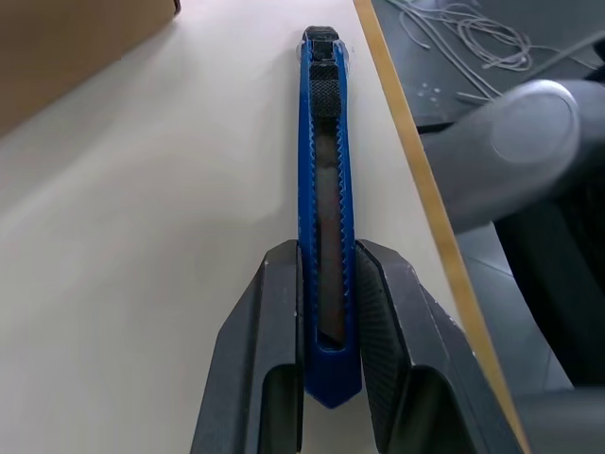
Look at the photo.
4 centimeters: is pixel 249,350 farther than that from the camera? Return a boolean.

True

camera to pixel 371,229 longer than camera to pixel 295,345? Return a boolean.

True

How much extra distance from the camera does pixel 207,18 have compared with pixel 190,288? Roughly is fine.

About 5 centimeters.

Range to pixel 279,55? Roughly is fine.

14 centimeters.

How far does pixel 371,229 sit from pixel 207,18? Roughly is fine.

I'd say 11 centimeters.

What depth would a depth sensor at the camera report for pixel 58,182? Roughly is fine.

Roughly 11 centimeters from the viewpoint.

